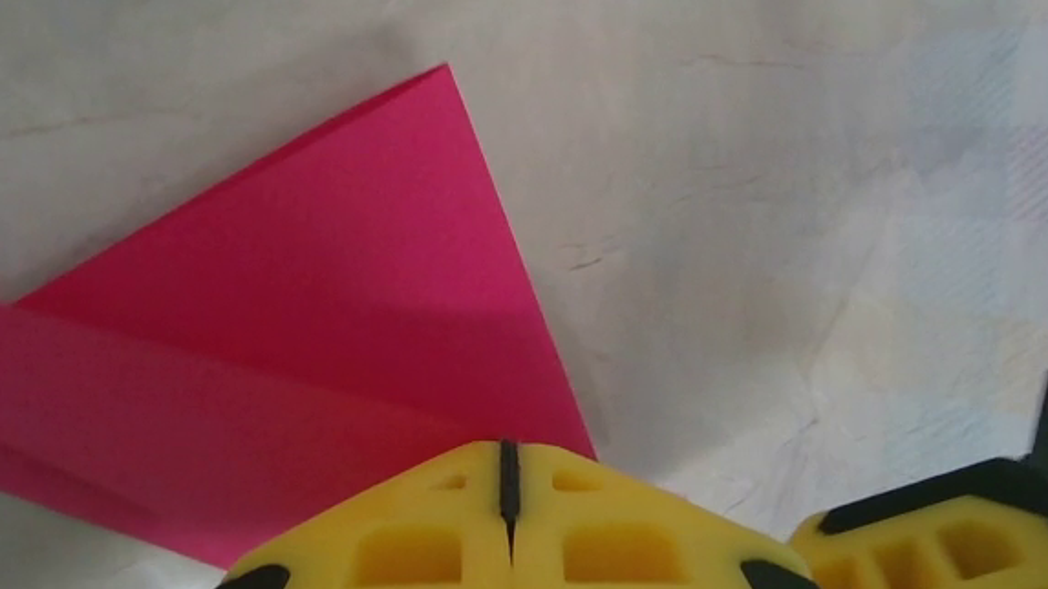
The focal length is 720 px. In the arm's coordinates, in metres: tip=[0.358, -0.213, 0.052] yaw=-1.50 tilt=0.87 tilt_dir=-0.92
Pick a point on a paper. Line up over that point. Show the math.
Paper: pixel (333, 295)
Going straight down, the gripper lands at: (371, 431)
Error right in the image ≈ -0.007 m
Error up in the image ≈ 0.023 m
Image right, in the arm's axes = (cos(yaw), sin(yaw)) = (cos(-1.50), sin(-1.50)) = (0.071, -0.997)
Image up, in the arm's axes = (-sin(yaw), cos(yaw)) = (0.997, 0.071)
Move = error right × image right + error up × image up = -0.007 × (0.071, -0.997) + 0.023 × (0.997, 0.071) = (0.022, 0.009) m
New position = tip + move = (0.358, -0.213) + (0.022, 0.009) = (0.380, -0.204) m
Length of the move = √(0.022² + 0.009²) = 0.024 m
Lined up before moving (within 0.02 m)? 0.024 ≥ 0.02, so no
